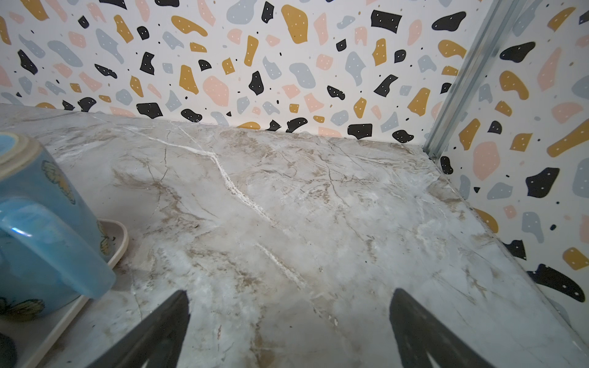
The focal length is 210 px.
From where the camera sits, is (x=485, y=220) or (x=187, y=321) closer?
(x=187, y=321)

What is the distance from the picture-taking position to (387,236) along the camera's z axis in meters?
0.256

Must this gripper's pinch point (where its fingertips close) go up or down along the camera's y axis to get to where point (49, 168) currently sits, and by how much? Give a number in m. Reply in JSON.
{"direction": "up", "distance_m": 0.060}

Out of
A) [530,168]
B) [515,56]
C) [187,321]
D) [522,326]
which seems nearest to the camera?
[187,321]

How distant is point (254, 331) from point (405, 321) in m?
0.134

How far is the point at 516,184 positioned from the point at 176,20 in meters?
0.634

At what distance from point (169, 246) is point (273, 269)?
116mm

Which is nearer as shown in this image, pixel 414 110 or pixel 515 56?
pixel 515 56

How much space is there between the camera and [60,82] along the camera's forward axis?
1.541 ft

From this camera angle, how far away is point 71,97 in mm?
488

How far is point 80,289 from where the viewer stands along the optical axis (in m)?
0.149

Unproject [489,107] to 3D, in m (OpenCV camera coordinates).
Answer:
(0.355, -0.125, 0.366)

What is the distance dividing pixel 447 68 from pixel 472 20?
71 mm

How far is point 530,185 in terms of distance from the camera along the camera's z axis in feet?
0.963

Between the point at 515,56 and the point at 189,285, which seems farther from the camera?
the point at 515,56

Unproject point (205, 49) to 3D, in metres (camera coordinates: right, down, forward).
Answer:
(-0.171, -0.250, 0.416)

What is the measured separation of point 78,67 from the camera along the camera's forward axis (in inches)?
17.71

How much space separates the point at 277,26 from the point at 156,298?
0.433 metres

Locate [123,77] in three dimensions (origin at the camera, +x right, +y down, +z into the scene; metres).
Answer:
(-0.369, -0.218, 0.456)

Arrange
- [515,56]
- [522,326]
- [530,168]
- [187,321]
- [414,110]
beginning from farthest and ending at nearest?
[414,110] → [515,56] → [530,168] → [522,326] → [187,321]

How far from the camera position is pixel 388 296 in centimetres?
20.1

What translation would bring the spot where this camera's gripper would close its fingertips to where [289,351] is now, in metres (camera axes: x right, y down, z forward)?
(0.000, 0.075, 0.069)

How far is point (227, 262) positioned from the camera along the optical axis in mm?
217

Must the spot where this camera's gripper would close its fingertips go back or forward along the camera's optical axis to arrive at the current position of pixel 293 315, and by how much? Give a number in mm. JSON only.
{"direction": "forward", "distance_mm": 89}

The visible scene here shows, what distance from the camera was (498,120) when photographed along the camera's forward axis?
1.146 ft

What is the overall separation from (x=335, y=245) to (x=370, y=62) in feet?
1.156

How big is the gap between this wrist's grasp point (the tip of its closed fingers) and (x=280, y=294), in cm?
11.3
